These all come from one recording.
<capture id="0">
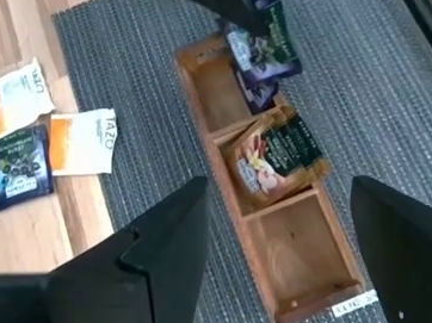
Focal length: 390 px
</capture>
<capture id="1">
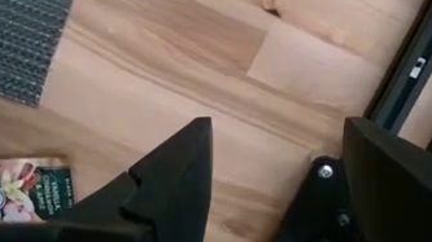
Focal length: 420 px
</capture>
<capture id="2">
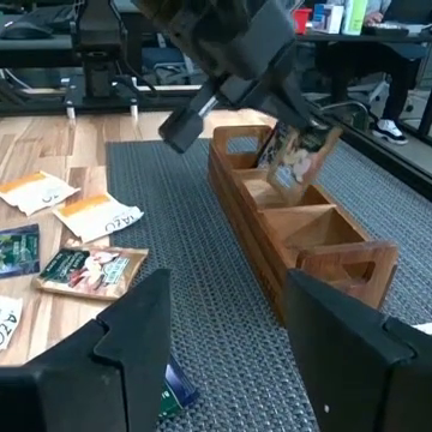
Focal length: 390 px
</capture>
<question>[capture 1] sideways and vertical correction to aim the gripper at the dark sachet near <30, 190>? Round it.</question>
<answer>Left: 0.16 meters, then down: 0.14 meters.</answer>
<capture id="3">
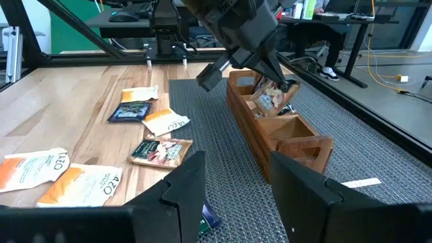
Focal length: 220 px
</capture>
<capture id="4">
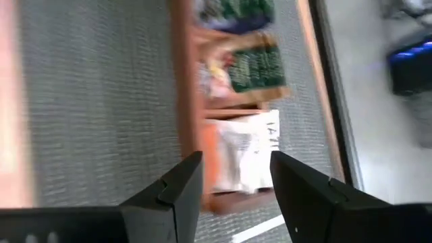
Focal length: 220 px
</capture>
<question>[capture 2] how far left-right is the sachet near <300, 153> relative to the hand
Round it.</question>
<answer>Right: 0.08 meters.</answer>
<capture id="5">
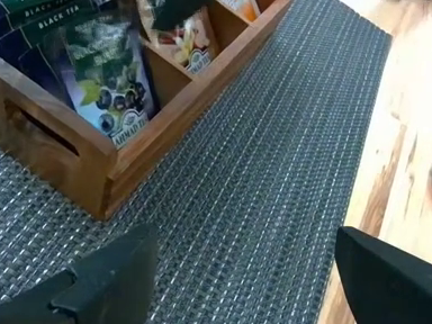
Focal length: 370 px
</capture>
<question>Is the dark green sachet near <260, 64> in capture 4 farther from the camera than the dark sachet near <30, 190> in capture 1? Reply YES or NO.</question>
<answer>NO.</answer>
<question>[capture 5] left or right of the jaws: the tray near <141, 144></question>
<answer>Left.</answer>
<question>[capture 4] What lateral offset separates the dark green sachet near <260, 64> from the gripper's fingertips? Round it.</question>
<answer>Right: 0.03 meters.</answer>
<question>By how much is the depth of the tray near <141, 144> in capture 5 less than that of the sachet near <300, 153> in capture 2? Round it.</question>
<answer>0.16 meters.</answer>
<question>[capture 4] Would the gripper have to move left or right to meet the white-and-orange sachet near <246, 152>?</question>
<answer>Right.</answer>
